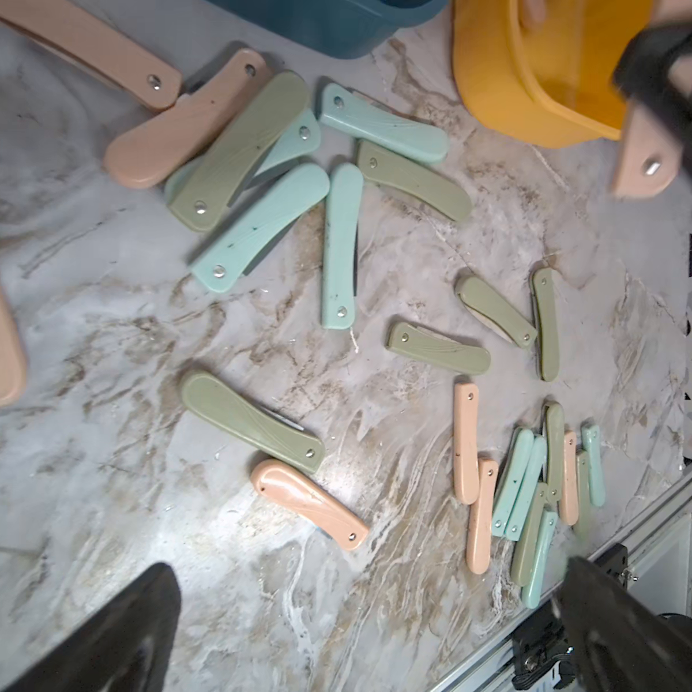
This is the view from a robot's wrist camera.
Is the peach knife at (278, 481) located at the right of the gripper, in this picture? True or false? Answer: false
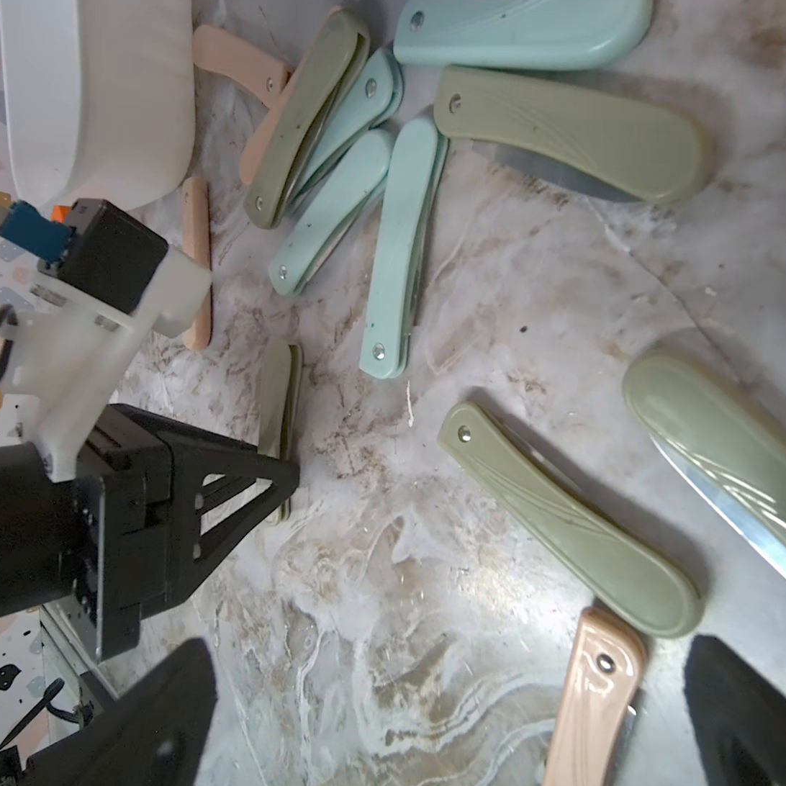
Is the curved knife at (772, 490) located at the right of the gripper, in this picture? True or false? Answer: true
